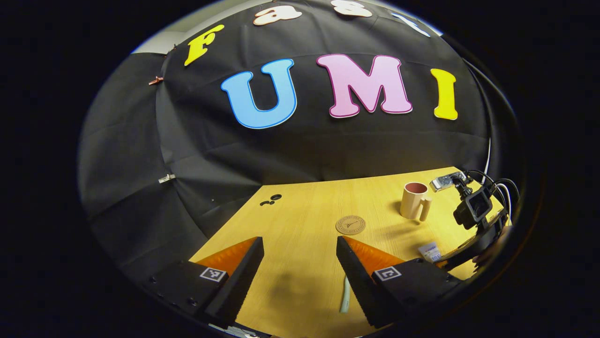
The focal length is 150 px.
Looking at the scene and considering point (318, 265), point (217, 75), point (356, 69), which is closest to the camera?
point (318, 265)

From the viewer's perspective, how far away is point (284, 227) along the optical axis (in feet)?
1.448

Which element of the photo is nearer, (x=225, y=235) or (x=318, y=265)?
(x=318, y=265)

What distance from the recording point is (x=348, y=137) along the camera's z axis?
0.579m

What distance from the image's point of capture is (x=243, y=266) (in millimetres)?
84

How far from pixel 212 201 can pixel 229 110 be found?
0.527m

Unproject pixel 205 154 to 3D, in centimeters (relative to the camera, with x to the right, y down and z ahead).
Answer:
(-48.2, -10.5, 66.0)

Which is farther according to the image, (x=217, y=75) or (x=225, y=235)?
(x=217, y=75)

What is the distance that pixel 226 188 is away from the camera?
72.1 centimetres

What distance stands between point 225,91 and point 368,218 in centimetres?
78.5

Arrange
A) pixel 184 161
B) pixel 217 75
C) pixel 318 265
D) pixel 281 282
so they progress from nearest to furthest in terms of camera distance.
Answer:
pixel 281 282 → pixel 318 265 → pixel 217 75 → pixel 184 161

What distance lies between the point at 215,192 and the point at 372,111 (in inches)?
33.80

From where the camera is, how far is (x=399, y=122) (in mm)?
503

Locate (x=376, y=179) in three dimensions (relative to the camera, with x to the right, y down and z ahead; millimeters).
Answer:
(362, 36, 636)

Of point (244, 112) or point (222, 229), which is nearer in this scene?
point (222, 229)

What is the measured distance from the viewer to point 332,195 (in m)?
0.587

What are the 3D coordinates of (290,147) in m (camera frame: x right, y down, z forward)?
(-0.037, -0.124, 0.632)

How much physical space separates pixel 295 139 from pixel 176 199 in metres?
0.693

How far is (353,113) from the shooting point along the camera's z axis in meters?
0.517

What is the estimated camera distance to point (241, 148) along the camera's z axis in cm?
65.2

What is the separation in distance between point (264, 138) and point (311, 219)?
0.421 m

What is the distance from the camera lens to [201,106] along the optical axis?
0.553 meters

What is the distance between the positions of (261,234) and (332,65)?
71.9cm
